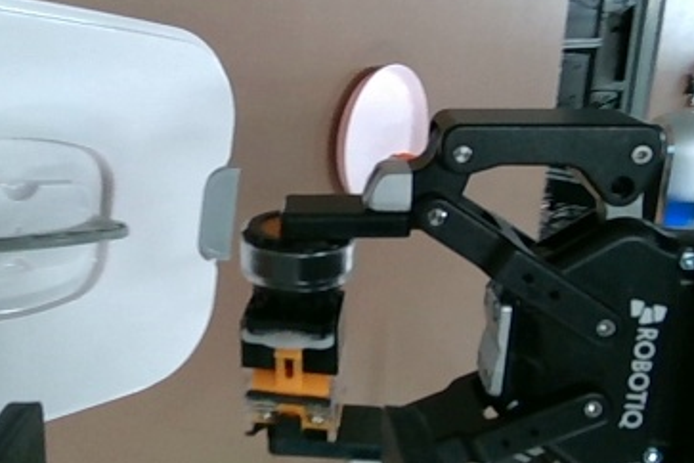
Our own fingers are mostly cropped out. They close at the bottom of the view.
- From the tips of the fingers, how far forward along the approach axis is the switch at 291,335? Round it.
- I'd say 4 cm.
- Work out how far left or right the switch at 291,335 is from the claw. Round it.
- For the switch at 291,335: 2 cm to the right.
